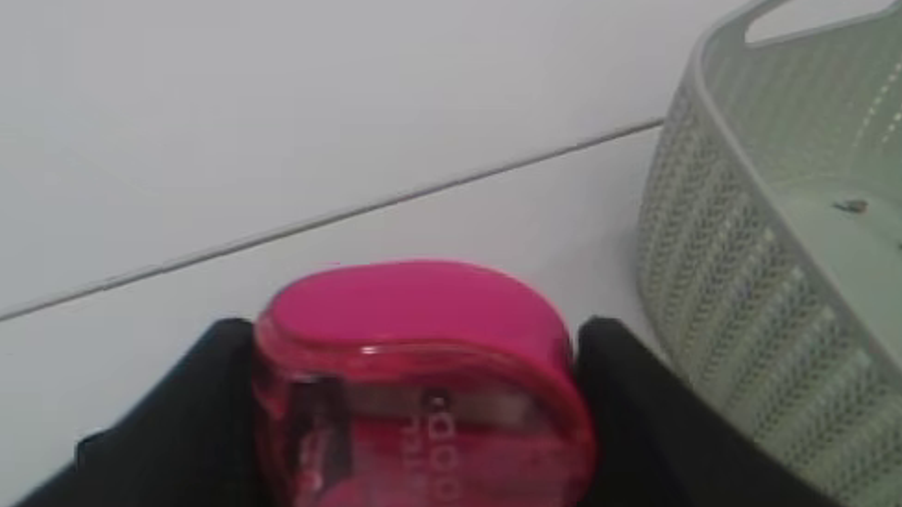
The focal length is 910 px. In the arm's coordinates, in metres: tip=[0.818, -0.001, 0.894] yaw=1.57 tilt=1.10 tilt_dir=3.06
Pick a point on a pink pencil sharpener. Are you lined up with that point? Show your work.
Pink pencil sharpener: at (418, 408)
Spot straight below the gripper: (417, 385)
Offset right in the picture ≈ -0.003 m
Offset up in the picture ≈ -0.010 m
Picture right, in the arm's axes = (cos(yaw), sin(yaw)) = (cos(1.57), sin(1.57)) = (0.001, 1.000)
Picture up, in the arm's axes = (-sin(yaw), cos(yaw)) = (-1.000, 0.001)
Move = offset right · picture right + offset up · picture up = -0.003 · (0.001, 1.000) + (-0.010) · (-1.000, 0.001) = (0.010, -0.003) m
Goal = tip + move = (0.818, -0.001) + (0.010, -0.003) = (0.828, -0.004) m
Distance to move = √(0.010² + (-0.003)²) = 0.010 m
Lined up (within 0.02 m)? 0.010 < 0.02, so yes
